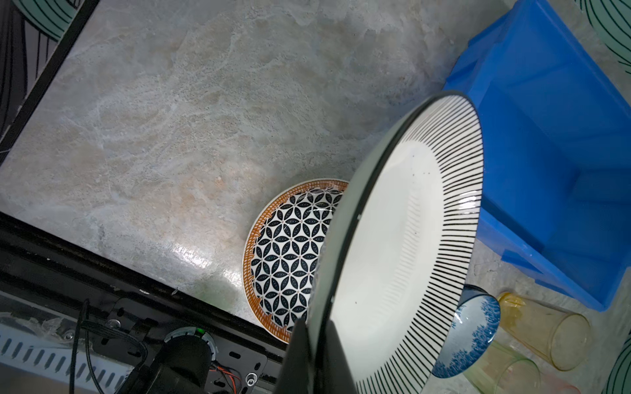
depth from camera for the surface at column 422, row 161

15.8 centimeters

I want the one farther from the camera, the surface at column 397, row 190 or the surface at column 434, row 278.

The surface at column 434, row 278

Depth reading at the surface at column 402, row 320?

19.0 centimeters

